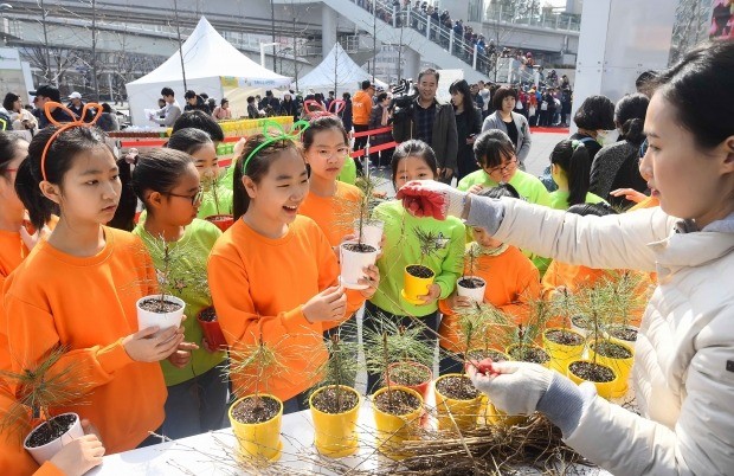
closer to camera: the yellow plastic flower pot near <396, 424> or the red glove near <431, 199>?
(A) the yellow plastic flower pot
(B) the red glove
(A) the yellow plastic flower pot
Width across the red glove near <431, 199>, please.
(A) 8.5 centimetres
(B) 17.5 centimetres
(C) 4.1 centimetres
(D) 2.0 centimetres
(A) 8.5 centimetres
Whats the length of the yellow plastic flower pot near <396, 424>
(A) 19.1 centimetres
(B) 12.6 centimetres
(B) 12.6 centimetres
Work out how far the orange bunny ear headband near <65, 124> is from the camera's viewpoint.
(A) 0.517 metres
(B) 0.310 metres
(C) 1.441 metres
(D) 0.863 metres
(C) 1.441 metres
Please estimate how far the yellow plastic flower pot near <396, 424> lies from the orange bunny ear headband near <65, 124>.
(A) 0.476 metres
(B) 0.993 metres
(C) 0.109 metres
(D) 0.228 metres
(B) 0.993 metres
